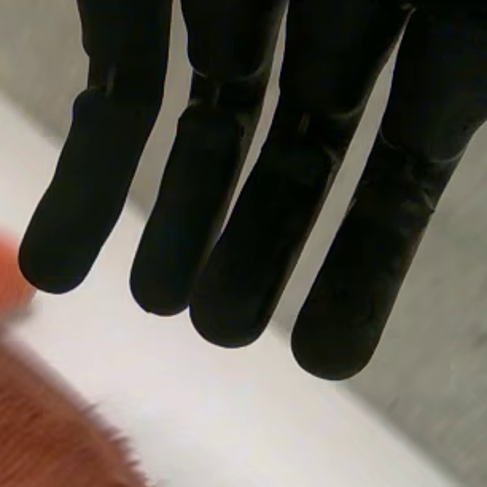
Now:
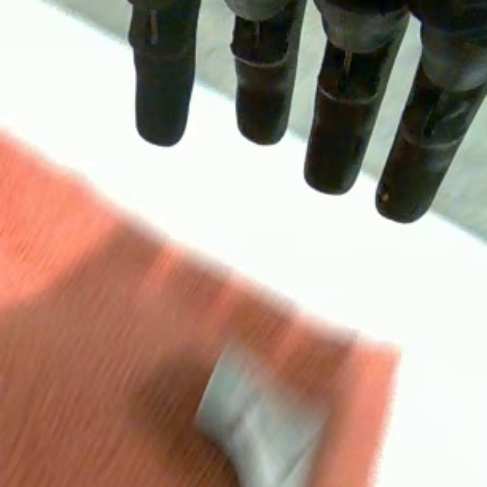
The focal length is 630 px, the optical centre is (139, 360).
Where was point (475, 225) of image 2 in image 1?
[448, 465]
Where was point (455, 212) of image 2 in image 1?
[432, 449]
